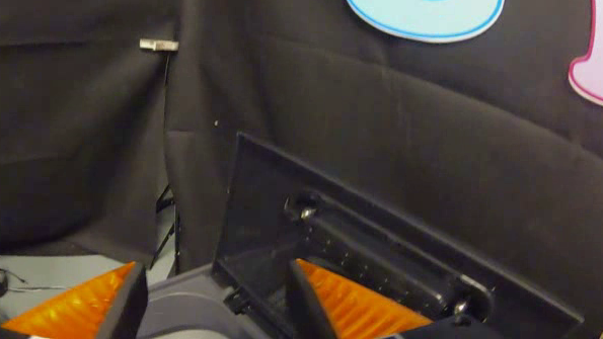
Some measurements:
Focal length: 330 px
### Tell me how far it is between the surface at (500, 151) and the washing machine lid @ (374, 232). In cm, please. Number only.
29.5

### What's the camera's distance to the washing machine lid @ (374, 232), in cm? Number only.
26.9

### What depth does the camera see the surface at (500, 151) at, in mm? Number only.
427

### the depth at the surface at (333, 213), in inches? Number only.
11.4

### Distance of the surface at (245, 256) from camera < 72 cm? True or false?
True.

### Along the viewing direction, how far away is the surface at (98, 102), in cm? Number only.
71.6

